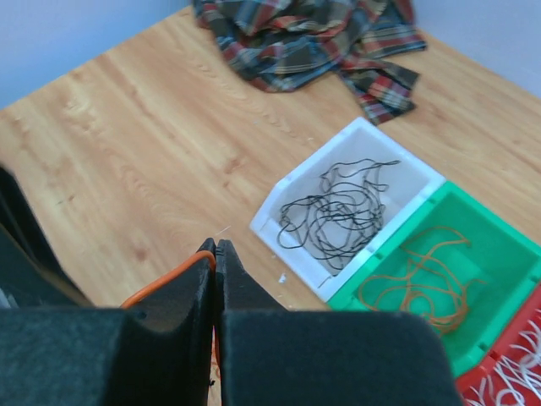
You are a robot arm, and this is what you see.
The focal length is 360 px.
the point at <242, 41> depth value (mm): 580
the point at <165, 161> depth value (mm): 495
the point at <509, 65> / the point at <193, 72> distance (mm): 482
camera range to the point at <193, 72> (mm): 574
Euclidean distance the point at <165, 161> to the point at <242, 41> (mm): 240
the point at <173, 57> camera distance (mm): 588
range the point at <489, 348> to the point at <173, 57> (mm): 568
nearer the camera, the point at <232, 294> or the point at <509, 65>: point at <232, 294>
